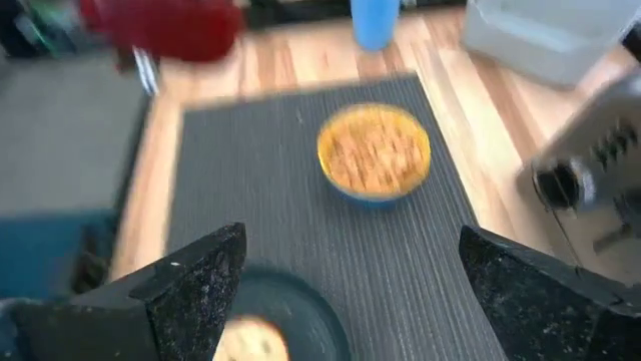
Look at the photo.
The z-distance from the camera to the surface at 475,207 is 37.1 cm.
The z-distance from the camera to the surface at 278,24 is 58.7 cm.
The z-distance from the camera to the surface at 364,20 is 48.9 cm.
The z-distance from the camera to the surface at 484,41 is 48.5 cm.
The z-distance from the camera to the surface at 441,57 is 51.3 cm.
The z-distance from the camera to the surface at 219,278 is 8.5 cm.
